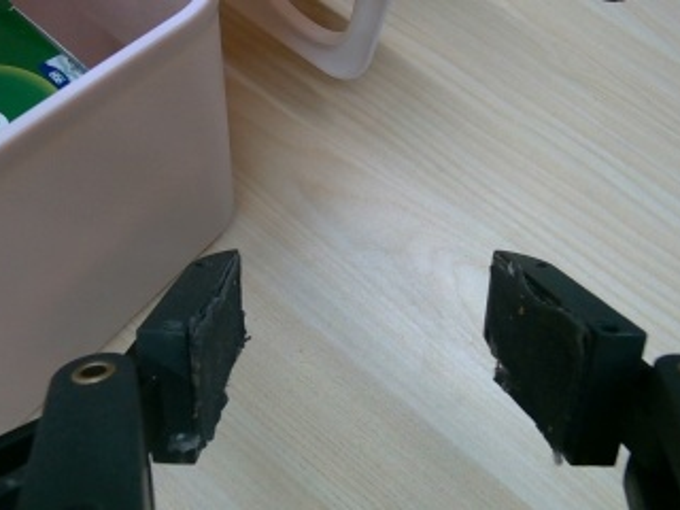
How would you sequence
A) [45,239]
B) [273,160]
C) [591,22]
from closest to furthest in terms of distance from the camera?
1. [45,239]
2. [273,160]
3. [591,22]

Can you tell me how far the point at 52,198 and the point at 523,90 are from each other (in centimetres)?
26.1

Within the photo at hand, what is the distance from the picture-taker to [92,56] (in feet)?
0.758

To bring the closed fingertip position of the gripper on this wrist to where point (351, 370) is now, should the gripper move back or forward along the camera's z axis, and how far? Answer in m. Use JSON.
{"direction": "forward", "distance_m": 0.089}

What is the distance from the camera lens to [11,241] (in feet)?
0.327

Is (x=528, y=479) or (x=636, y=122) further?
(x=636, y=122)

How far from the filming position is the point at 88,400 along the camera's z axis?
0.195 feet

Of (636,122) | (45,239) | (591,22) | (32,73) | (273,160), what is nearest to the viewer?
(45,239)

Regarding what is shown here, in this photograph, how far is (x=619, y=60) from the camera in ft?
0.980

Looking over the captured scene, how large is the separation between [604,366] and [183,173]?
0.124 metres

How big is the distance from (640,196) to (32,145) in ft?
0.933

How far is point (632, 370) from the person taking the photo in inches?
2.76

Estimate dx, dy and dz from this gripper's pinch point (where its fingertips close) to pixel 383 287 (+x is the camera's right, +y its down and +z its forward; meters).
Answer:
(0.015, 0.009, 0.105)

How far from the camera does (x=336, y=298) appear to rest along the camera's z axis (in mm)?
213

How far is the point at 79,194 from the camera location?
0.108 metres

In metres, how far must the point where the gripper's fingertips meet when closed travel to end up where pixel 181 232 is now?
0.091

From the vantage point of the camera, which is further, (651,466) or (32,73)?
(32,73)

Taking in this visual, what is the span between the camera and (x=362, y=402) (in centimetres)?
19.8

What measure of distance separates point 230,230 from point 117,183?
9.9 cm

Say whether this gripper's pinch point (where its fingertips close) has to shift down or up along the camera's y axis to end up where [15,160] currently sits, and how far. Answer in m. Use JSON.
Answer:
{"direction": "up", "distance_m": 0.025}

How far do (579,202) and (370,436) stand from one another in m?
0.166

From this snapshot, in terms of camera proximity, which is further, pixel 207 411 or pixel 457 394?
pixel 457 394

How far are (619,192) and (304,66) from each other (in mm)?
188

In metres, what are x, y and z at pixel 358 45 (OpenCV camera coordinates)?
(0.008, -0.099, 0.218)

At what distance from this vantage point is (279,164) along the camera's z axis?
23.4 cm

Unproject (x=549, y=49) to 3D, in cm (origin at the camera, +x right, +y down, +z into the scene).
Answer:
(13.1, -12.9, 29.3)

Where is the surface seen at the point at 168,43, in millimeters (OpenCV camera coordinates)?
(-37, -46, 98)
